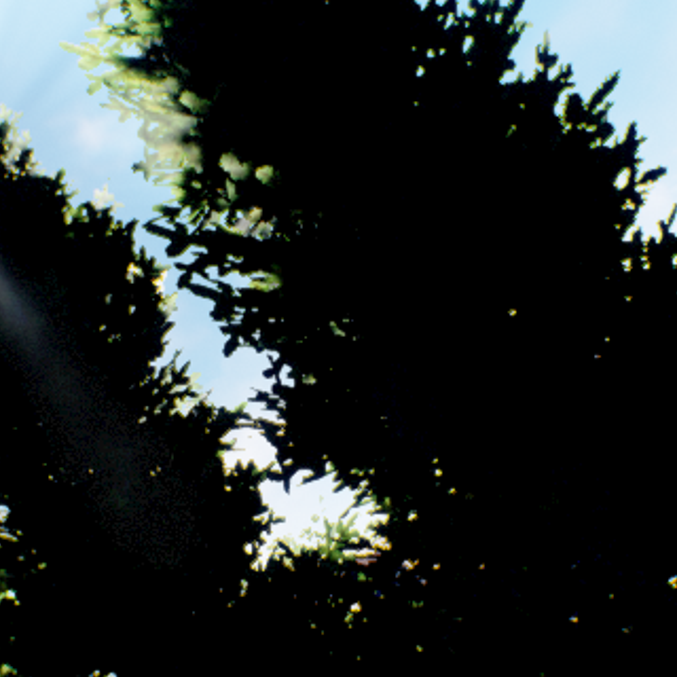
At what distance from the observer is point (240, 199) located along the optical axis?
516 centimetres

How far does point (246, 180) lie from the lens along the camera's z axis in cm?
524

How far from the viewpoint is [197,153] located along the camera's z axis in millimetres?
6108

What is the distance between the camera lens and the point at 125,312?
865 centimetres

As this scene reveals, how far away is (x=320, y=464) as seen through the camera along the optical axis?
556cm

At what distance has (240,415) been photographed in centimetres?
566

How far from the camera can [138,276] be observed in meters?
9.00

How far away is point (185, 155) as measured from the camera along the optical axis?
22.1 ft
